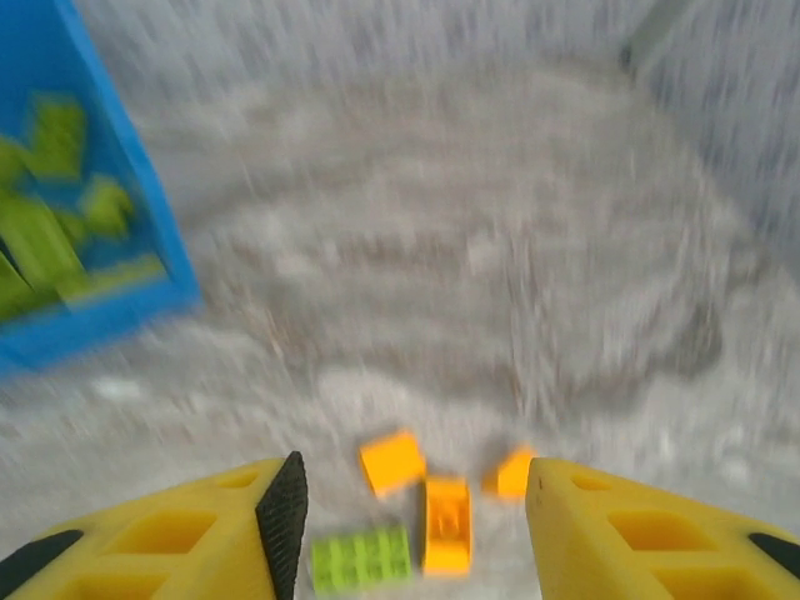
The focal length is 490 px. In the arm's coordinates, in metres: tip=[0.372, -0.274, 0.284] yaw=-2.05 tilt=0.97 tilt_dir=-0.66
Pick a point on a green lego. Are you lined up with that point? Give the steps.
Green lego: at (359, 561)
Where the gripper would land if lowered straight down: (308, 542)
Error right in the image ≈ 0.033 m
Error up in the image ≈ -0.011 m
Image right, in the arm's axes = (cos(yaw), sin(yaw)) = (cos(-2.05), sin(-2.05)) = (-0.461, -0.887)
Image up, in the arm's axes = (-sin(yaw), cos(yaw)) = (0.887, -0.461)
Move = error right × image right + error up × image up = 0.033 × (-0.461, -0.887) + (-0.011) × (0.887, -0.461) = (-0.025, -0.024) m
New position = tip + move = (0.372, -0.274) + (-0.025, -0.024) = (0.347, -0.298) m
Distance to move = √((-0.025)² + (-0.024)²) = 0.035 m
Lined up (within 0.02 m)? 0.035 ≥ 0.02, so no
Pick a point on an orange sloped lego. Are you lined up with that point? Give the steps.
Orange sloped lego: at (504, 481)
Where the gripper would land if lowered straight down: (308, 542)
Error right in the image ≈ 0.130 m
Error up in the image ≈ 0.039 m
Image right, in the arm's axes = (cos(yaw), sin(yaw)) = (cos(-2.05), sin(-2.05)) = (-0.461, -0.887)
Image up, in the arm's axes = (-sin(yaw), cos(yaw)) = (0.887, -0.461)
Move = error right × image right + error up × image up = 0.130 × (-0.461, -0.887) + 0.039 × (0.887, -0.461) = (-0.025, -0.133) m
New position = tip + move = (0.372, -0.274) + (-0.025, -0.133) = (0.347, -0.407) m
Distance to move = √((-0.025)² + (-0.133)²) = 0.135 m
Lined up (within 0.02 m)? 0.135 ≥ 0.02, so no
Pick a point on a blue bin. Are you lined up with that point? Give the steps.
Blue bin: at (48, 55)
Where the gripper would land if lowered straight down: (308, 542)
Error right in the image ≈ -0.229 m
Error up in the image ≈ 0.318 m
Image right, in the arm's axes = (cos(yaw), sin(yaw)) = (cos(-2.05), sin(-2.05)) = (-0.461, -0.887)
Image up, in the arm's axes = (-sin(yaw), cos(yaw)) = (0.887, -0.461)
Move = error right × image right + error up × image up = -0.229 × (-0.461, -0.887) + 0.318 × (0.887, -0.461) = (0.388, 0.057) m
New position = tip + move = (0.372, -0.274) + (0.388, 0.057) = (0.760, -0.217) m
Distance to move = √(0.388² + 0.057²) = 0.392 m
Lined up (within 0.02 m)? 0.392 ≥ 0.02, so no
